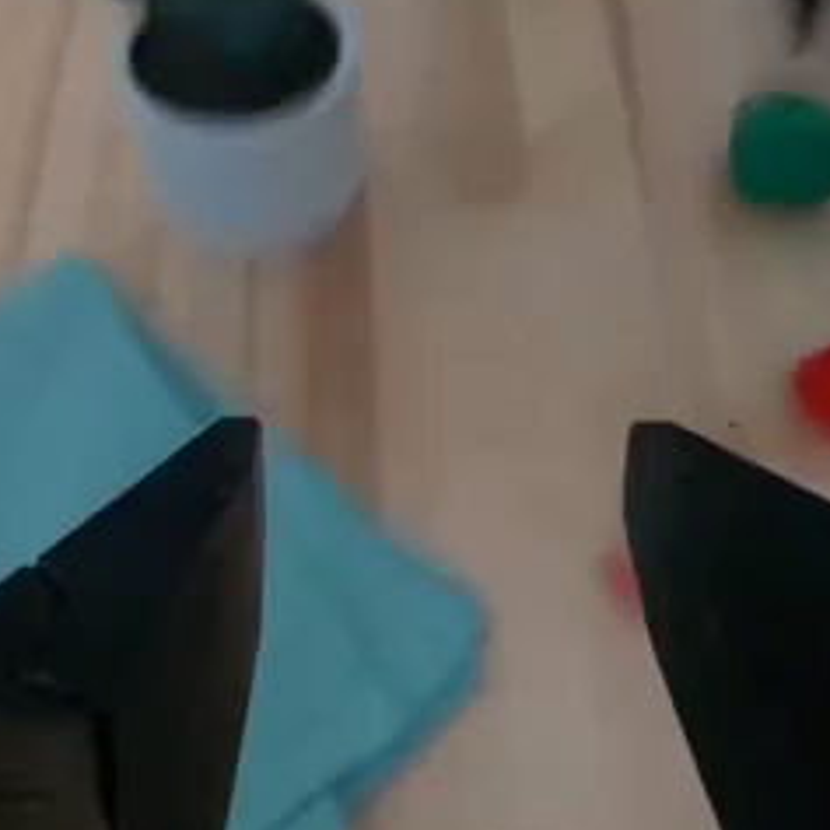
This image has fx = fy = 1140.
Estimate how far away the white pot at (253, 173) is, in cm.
42.9
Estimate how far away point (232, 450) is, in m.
0.098
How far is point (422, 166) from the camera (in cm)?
48.5
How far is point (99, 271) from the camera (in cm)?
44.6
